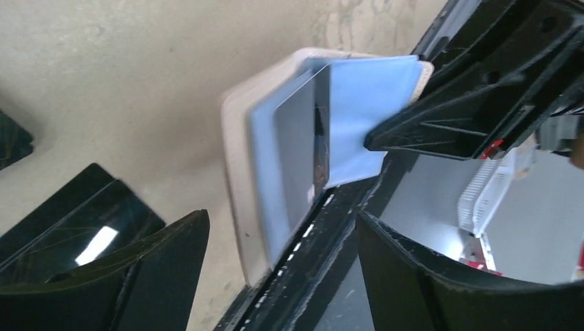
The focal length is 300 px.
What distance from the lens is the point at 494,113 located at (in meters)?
0.186

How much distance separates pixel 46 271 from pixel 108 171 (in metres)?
0.073

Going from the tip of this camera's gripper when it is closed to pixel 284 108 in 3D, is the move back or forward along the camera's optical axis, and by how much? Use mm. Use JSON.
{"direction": "back", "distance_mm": 20}

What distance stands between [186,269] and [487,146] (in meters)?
0.201

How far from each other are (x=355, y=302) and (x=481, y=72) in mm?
366

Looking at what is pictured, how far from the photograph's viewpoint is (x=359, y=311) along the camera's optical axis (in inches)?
17.64

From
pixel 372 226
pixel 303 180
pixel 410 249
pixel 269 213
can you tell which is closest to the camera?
pixel 410 249

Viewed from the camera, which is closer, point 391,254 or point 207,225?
point 391,254

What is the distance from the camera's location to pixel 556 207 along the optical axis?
2.242m

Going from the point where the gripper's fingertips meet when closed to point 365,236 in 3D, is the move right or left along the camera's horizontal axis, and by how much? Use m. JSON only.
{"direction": "right", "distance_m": 0.037}

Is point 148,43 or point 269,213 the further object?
point 148,43

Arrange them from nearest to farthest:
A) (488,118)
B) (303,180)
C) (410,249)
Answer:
(410,249) < (303,180) < (488,118)

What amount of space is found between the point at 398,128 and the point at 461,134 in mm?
51

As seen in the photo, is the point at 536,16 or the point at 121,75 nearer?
the point at 536,16

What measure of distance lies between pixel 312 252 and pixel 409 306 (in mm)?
286

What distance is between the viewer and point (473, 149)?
20.5 centimetres

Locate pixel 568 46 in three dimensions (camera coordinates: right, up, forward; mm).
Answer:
(140, 62, 151)

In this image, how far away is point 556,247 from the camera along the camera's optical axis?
2.108 m

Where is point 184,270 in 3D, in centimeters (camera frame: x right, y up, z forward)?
(-4.4, -4.0, 11.5)

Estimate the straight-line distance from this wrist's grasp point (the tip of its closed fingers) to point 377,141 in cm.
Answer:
8.8

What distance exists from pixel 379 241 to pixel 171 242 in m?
0.074

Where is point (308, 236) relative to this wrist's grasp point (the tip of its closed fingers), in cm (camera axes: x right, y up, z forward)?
(2.1, -5.7, 20.1)

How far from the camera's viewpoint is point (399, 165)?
1.502 feet

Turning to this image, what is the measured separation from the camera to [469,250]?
771mm

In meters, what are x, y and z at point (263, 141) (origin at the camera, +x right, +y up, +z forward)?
(-0.014, 0.011, 0.121)

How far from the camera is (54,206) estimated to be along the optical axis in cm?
18.7

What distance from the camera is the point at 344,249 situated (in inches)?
15.53
